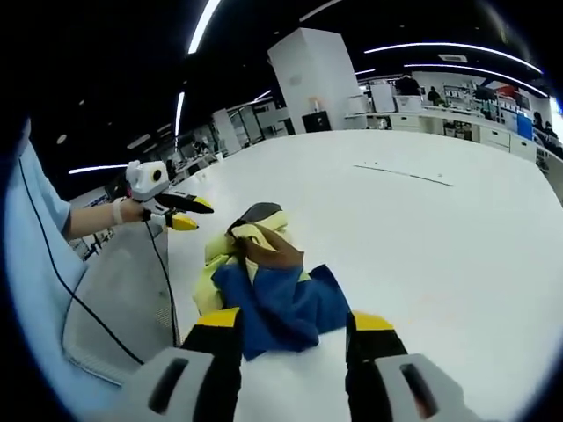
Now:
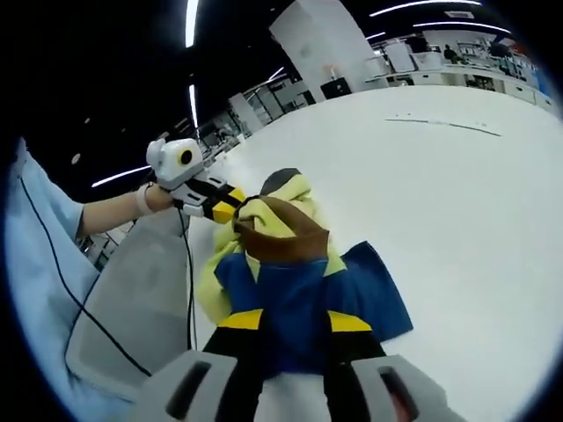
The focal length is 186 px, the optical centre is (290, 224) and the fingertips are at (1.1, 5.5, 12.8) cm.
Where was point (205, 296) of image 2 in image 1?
[202, 295]
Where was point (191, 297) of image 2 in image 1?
[171, 296]
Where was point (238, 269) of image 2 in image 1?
[236, 275]
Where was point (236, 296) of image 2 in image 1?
[231, 296]
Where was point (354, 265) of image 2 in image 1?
[318, 278]
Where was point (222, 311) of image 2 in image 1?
[216, 305]
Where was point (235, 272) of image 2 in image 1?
[233, 277]
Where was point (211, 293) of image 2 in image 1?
[208, 293]
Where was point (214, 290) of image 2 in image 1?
[210, 291]
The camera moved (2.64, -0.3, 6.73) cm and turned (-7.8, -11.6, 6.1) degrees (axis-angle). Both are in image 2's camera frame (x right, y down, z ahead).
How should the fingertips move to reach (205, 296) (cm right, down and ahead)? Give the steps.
Match in image 1: (202, 295)
Lens distortion: large, but it has little effect on this depth
With the camera's turn undone = (202, 295) rotated by (7.8, 11.6, -6.1) degrees = (253, 270)
Parallax in x = 253 - 205 = 48 px
Pixels from centre = 253 - 290 = -37 px
Depth = (focal length * move right - pixels from centre * move ahead) / parallax = (186 * 2.64 - (-37) * 6.73) / 48 = (491.04 - (-249.01)) / 48 = 740.05 / 48 = 15.4 cm
Right of the camera: about -8.1 cm
Down from the camera: about 6.9 cm
From the fingertips = (right, down, depth) - fingertips = (-8.1, 6.9, 15.4) - (1.1, 5.5, 12.8) = (-9.2, 1.4, 2.6) cm
If I closed now, would that point be between the fingertips? no
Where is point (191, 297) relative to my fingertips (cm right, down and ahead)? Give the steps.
Match in image 1: (171, 296)
Lens distortion: too large to triangulate
Estimated depth: about 23.6 cm
Right of the camera: about -15.0 cm
Down from the camera: about 11.1 cm
From the fingertips = (right, down, depth) - fingertips = (-15.0, 11.1, 23.6) - (1.1, 5.5, 12.8) = (-16.1, 5.6, 10.8) cm
If I closed now, would that point be between the fingertips? no
